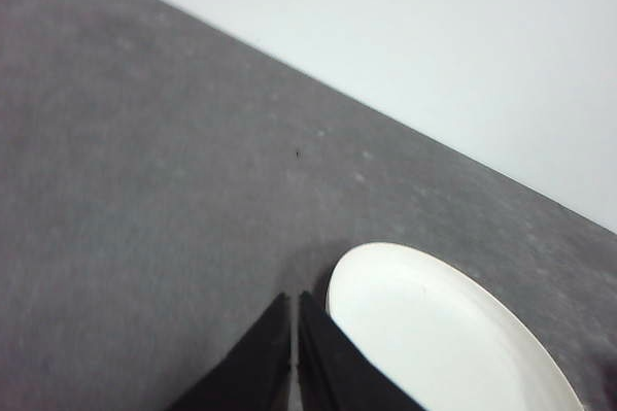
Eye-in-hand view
[request] What forward advance puts the fingertips level with the white plate at <453, 357>? I need it in meters. Tell me briefly.
[reply] Roughly 0.171 m ahead of the tips.
[request] Sideways move to line up with the white plate at <453, 357>, please. I need it in meters. Tell me briefly.
[reply] Best guess: 0.113 m to the right.
[request] As viewed from the wrist camera, by how much is the white plate at <453, 357> above or below the gripper's line? I need it in meters. Tell me briefly.
[reply] Move 0.158 m down.
